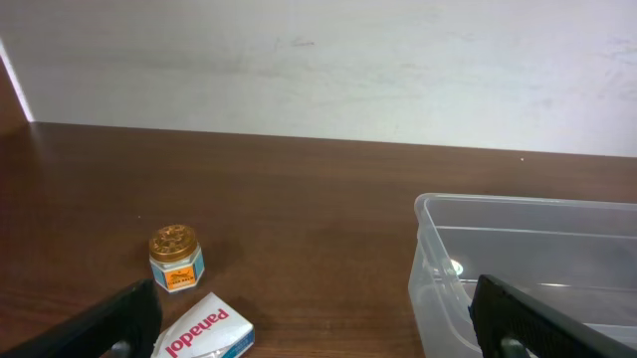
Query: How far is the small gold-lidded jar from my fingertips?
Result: Roughly 22.0 centimeters
